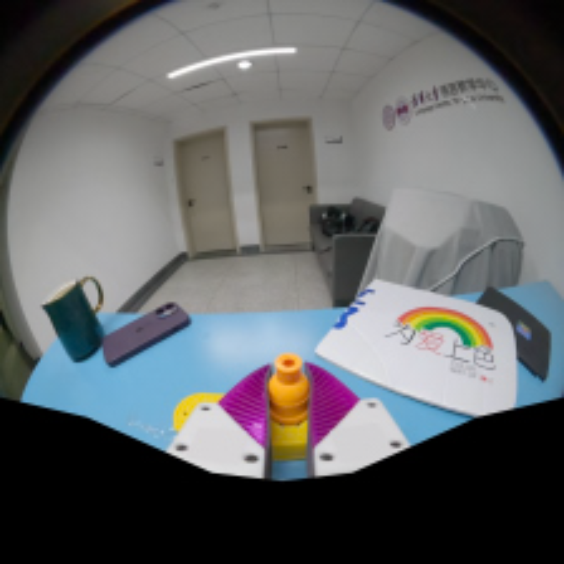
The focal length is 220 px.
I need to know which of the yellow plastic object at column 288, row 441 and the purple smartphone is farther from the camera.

the purple smartphone

